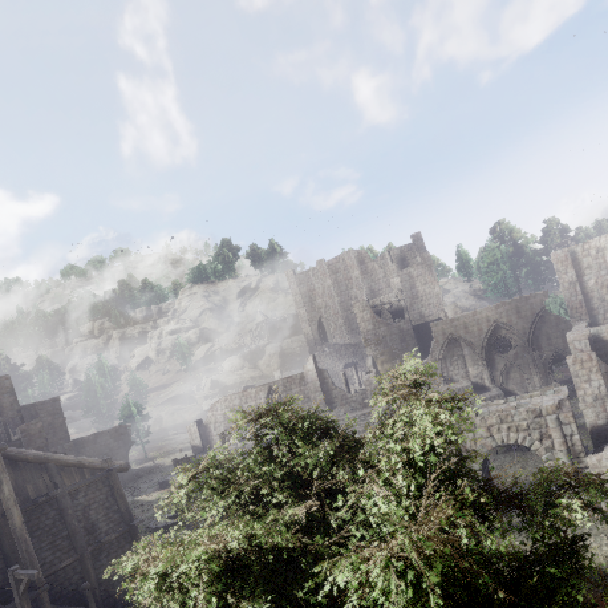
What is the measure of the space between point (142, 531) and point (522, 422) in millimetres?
26012

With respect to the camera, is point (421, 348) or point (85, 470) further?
point (421, 348)

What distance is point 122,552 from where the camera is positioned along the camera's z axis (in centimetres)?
2000

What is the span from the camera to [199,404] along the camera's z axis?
75.6 m

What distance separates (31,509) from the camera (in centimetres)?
1804

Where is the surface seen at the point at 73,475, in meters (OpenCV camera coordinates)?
(-10.60, 8.07, 19.85)

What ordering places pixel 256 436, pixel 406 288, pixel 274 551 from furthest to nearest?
pixel 406 288 → pixel 256 436 → pixel 274 551

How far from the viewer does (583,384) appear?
2025cm

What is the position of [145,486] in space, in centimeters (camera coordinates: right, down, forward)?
(-1549, 1818, 4160)

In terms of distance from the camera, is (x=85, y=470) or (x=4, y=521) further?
(x=85, y=470)

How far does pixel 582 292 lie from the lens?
33.1m

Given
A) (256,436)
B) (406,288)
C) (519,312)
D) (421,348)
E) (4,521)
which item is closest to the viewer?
(256,436)

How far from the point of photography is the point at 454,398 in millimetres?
6620

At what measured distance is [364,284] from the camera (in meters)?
60.9

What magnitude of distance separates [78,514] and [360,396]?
26.3m

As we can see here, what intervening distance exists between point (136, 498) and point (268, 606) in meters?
38.2

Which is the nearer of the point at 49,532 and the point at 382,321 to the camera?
the point at 49,532

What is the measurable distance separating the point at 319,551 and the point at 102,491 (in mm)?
18443

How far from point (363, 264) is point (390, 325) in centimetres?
1386

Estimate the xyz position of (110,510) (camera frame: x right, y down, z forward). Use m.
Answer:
(-9.26, 10.07, 20.41)

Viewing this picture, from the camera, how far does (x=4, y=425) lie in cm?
3174

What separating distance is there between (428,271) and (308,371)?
25846 mm

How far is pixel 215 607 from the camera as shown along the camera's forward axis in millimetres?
5527
